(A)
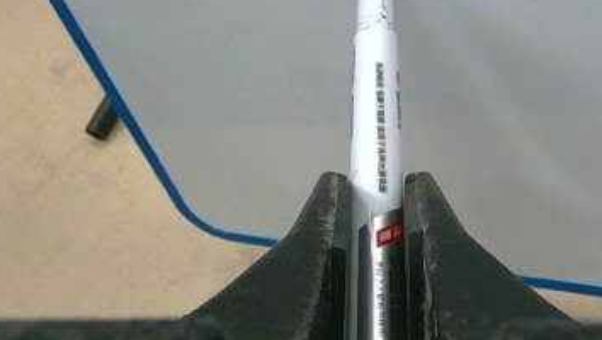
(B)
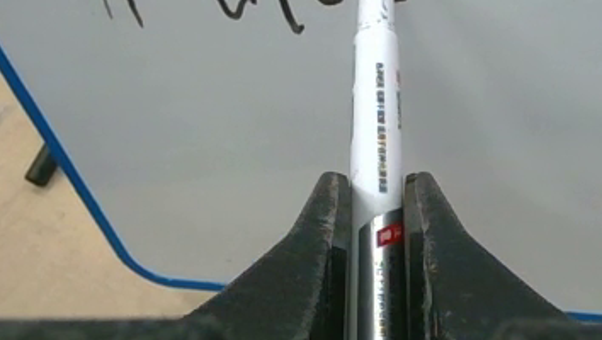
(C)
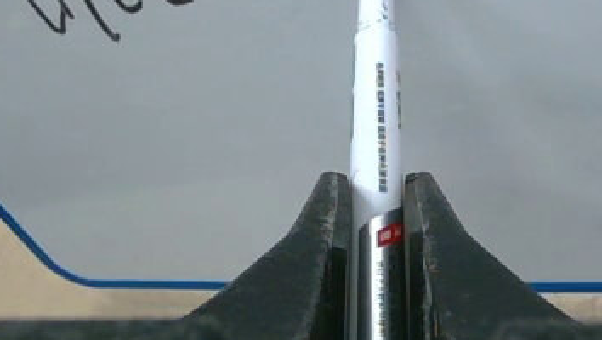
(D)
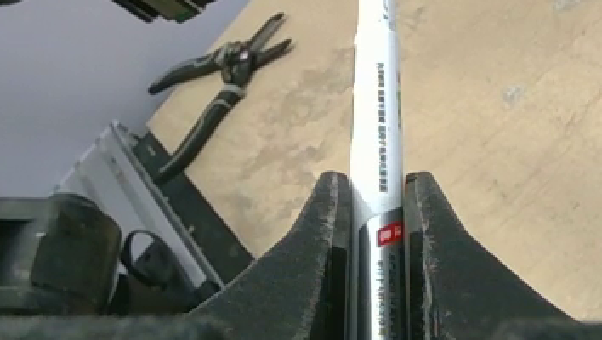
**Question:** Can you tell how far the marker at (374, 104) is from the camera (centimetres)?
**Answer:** 14.8

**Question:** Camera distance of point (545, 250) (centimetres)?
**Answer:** 35.9

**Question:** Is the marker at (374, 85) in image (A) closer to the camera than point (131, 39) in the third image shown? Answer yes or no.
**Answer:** Yes

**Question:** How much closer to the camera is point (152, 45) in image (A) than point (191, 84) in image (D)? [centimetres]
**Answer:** 44.3

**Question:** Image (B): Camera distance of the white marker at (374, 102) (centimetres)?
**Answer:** 14.8

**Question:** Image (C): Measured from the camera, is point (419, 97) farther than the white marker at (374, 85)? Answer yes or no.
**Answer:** Yes

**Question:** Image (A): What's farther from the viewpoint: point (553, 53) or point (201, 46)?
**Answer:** point (201, 46)

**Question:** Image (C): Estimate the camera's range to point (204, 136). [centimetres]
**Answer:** 25.1

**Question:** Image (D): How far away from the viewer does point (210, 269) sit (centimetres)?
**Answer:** 53.3

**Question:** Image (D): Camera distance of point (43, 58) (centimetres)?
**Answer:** 66.4

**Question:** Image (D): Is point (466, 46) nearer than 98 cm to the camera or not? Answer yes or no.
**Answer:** Yes

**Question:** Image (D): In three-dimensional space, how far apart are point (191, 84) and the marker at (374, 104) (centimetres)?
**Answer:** 55.2

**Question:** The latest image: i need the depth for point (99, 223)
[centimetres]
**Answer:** 42.0

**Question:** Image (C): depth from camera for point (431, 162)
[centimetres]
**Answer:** 22.9

